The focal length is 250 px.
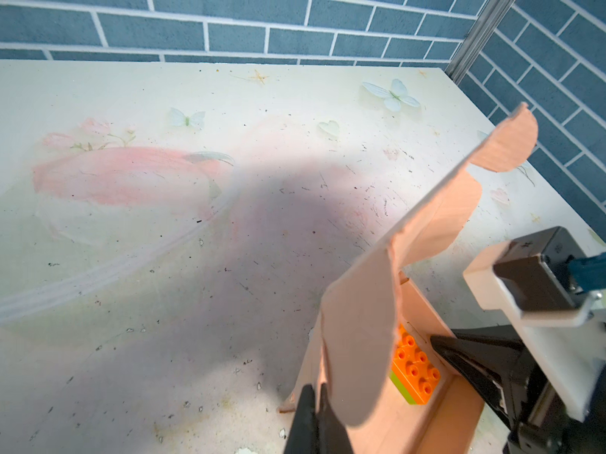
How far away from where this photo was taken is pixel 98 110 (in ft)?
1.043

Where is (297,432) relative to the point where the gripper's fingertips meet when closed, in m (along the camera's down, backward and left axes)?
(-0.007, 0.026, 0.005)

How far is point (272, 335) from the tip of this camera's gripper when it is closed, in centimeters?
14.0

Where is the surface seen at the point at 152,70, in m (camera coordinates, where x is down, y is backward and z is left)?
(-0.199, -0.376, 0.203)

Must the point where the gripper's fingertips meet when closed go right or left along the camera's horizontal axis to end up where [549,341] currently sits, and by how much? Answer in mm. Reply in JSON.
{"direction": "right", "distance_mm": 133}

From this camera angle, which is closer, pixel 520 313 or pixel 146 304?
pixel 520 313

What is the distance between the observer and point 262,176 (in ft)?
1.046

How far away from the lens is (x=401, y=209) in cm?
34.2

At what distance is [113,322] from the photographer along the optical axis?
20.4cm

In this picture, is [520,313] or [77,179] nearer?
[520,313]

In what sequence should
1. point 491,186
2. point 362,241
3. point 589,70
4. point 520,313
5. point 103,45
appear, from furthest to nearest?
point 589,70 → point 491,186 → point 103,45 → point 362,241 → point 520,313

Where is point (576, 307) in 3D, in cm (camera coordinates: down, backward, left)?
(3.5, -11.0, -12.8)

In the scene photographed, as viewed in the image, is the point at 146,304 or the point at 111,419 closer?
the point at 111,419

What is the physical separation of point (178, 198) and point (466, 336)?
29.9 centimetres

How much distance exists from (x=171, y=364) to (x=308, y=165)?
0.838 ft

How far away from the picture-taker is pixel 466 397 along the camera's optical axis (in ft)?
0.668

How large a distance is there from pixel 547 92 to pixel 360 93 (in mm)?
389

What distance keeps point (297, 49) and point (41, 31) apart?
0.331 meters

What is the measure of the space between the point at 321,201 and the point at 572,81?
556 millimetres

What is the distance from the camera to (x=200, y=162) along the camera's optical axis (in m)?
0.309

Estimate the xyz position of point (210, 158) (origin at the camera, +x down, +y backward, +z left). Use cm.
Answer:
(-7.4, -31.5, 11.0)

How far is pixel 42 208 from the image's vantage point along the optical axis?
0.242 metres

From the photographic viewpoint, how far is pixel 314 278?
0.260 m

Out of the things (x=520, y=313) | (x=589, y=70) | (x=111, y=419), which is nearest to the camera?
(x=520, y=313)

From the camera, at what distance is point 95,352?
0.191 metres

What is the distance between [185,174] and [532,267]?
308 millimetres

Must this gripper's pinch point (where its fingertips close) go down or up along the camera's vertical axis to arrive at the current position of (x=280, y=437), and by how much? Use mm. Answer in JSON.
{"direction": "down", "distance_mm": 91}
